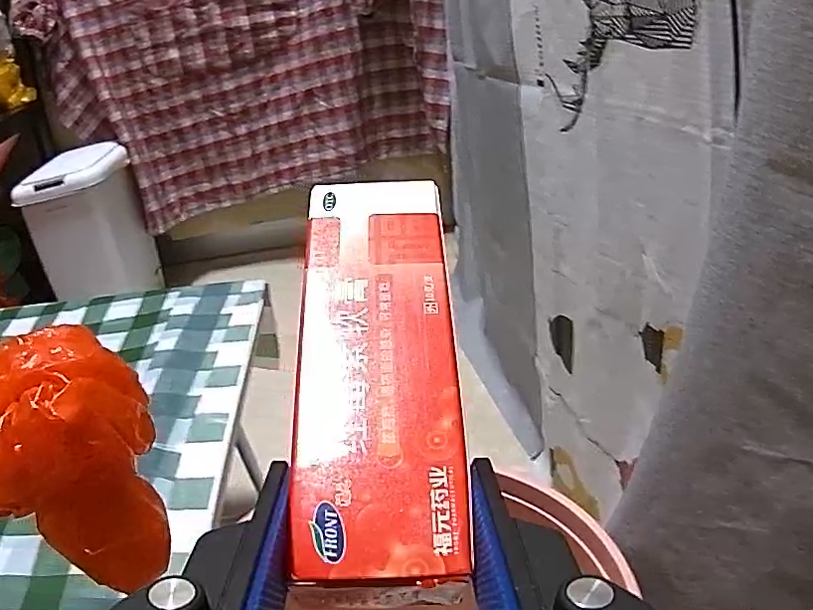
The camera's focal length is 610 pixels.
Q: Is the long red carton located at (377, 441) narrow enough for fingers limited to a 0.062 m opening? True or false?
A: True
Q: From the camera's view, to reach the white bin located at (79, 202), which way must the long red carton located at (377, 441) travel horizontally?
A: left
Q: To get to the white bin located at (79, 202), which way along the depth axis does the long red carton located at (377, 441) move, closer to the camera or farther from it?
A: farther
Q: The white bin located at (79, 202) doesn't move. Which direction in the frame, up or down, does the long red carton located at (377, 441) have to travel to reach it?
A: up
